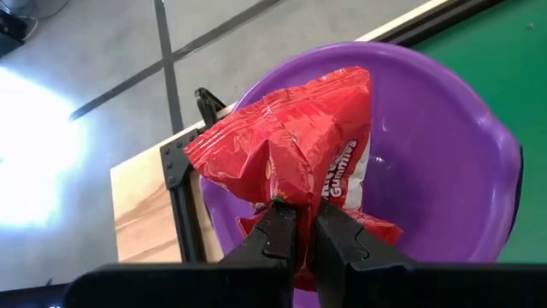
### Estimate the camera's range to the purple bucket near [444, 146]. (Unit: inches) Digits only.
6.8

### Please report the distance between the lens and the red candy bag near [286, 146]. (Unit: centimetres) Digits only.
9.5

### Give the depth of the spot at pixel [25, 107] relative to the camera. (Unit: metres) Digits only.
2.192

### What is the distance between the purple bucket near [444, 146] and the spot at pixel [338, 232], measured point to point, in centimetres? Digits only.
13.7

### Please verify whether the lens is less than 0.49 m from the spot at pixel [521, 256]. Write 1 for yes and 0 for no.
1

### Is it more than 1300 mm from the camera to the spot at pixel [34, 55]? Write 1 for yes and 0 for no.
1

